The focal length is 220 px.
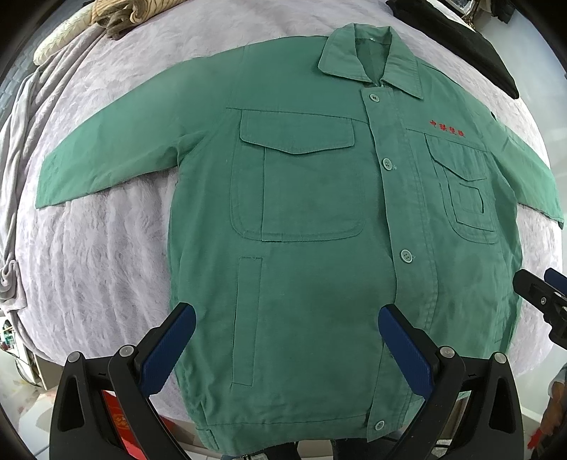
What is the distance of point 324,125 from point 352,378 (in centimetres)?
21.4

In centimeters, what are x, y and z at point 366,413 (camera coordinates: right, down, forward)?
(6.7, 14.3, 12.8)

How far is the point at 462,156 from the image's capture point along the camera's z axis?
0.17 meters

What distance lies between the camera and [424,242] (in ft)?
0.49

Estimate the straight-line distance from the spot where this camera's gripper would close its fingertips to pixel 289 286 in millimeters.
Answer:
19

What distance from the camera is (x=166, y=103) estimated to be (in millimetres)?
185

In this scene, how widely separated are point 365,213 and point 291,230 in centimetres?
5.9

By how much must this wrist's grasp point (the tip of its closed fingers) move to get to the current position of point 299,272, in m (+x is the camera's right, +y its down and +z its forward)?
(0.011, -0.012, 0.020)

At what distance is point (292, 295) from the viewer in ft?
0.48

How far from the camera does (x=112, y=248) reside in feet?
0.60

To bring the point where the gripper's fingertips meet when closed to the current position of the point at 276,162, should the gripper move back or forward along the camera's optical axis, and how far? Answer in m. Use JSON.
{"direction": "forward", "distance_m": 0.042}

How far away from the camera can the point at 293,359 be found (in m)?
0.14

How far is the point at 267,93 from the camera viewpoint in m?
0.18

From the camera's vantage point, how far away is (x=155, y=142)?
0.18m

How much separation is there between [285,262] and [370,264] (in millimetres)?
62

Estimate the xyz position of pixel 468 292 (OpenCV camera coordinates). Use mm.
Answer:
(169, 48, 144)

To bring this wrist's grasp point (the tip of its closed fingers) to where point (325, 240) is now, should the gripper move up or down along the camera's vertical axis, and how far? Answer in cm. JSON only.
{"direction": "up", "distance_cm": 3.4}

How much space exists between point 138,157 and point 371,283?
0.813ft

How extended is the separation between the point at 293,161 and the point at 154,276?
0.533 feet

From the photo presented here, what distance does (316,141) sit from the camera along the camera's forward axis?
17.5 cm

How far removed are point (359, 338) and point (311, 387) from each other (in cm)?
5.1

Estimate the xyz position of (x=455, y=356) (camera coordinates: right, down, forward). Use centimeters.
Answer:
(6.4, 4.3, 5.4)
